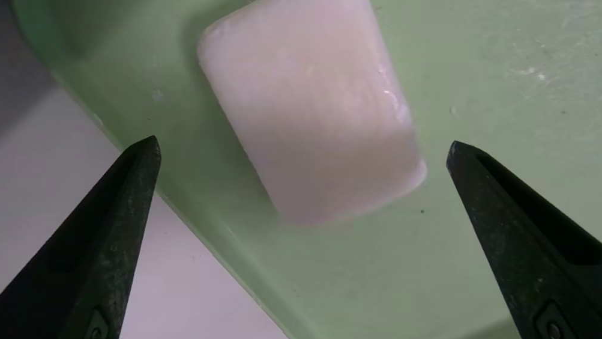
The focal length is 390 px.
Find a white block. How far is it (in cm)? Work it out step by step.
Pixel: (296, 63)
Opposite edges: (241, 142), (392, 66)
Apparent size = sqrt((392 - 241)^2 + (142 - 66)^2) = 169 px
Actual size ≈ 5.8 cm
Depth = focal length * actual size / apparent size = 390 * 5.8 / 169 = 13.4 cm
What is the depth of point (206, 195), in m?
0.177
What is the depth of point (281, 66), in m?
0.126
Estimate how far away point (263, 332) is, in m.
0.209
